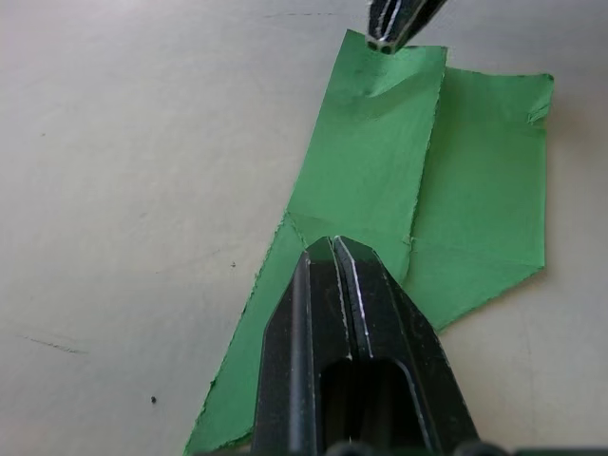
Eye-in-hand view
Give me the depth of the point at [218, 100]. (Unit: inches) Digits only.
5.8
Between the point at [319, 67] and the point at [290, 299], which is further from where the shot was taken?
point at [319, 67]
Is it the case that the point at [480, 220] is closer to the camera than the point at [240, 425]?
nope
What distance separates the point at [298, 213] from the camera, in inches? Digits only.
4.6
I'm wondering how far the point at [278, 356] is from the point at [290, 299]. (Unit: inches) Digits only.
0.5
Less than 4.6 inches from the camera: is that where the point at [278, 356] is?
yep
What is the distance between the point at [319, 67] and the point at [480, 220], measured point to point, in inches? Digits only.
3.5
